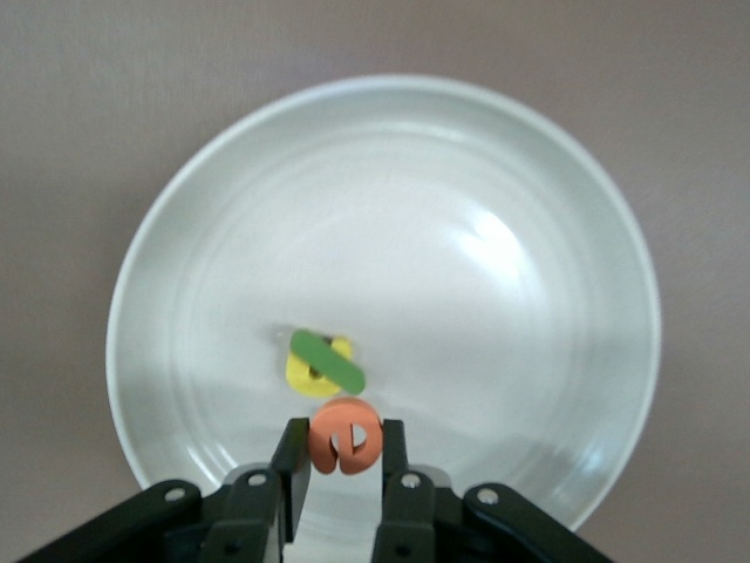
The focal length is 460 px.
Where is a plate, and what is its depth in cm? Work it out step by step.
Pixel: (415, 217)
Opposite edges: (122, 267), (659, 317)
Size in pixels = √((659 − 122)² + (317 − 267)²) = 539 px
Physical size ≈ 18.9 cm
Distance from the camera = focal length × physical size / size in pixels = 460 × 18.9 / 539 = 16.1 cm
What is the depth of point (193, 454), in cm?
17.3
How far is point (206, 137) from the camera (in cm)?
16.7
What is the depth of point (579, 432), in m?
0.186
